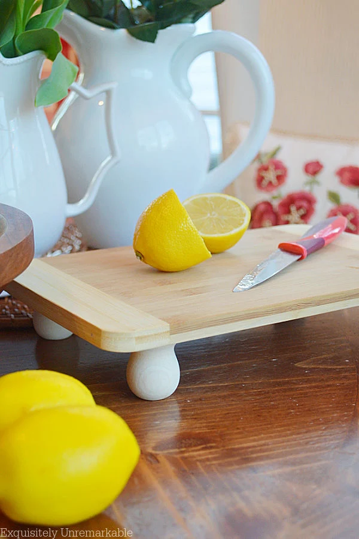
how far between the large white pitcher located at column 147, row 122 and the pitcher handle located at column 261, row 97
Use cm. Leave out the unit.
13
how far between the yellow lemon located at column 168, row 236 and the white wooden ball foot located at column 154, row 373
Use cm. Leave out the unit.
14
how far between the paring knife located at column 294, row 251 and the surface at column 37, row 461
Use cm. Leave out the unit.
34
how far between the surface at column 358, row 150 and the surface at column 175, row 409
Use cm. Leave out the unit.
74
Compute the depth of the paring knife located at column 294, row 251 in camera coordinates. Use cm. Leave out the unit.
78
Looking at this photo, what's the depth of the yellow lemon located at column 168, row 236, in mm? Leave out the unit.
748
